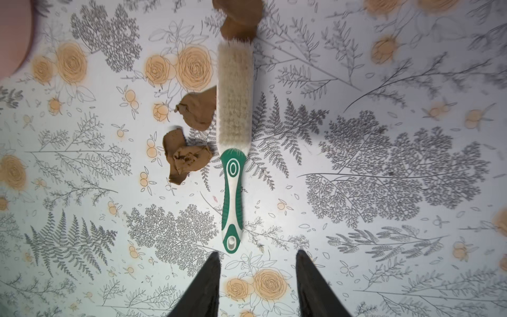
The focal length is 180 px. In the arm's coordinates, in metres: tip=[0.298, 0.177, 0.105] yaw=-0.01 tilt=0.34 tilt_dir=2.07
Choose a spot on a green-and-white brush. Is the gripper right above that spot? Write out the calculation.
Green-and-white brush: at (233, 131)
Going straight down, the gripper lands at: (272, 194)
Error right in the image ≈ -0.036 m
Error up in the image ≈ 0.062 m
Image right, in the arm's axes = (cos(yaw), sin(yaw)) = (cos(-0.01), sin(-0.01)) = (1.000, -0.010)
Image up, in the arm's axes = (-sin(yaw), cos(yaw)) = (0.010, 1.000)
Move = error right × image right + error up × image up = -0.036 × (1.000, -0.010) + 0.062 × (0.010, 1.000) = (-0.035, 0.062) m
Target = tip + move = (0.298, 0.177) + (-0.035, 0.062) = (0.263, 0.239) m
Length of the move = √((-0.035)² + 0.062²) = 0.071 m
Lined up (within 0.02 m)? 0.071 ≥ 0.02, so no
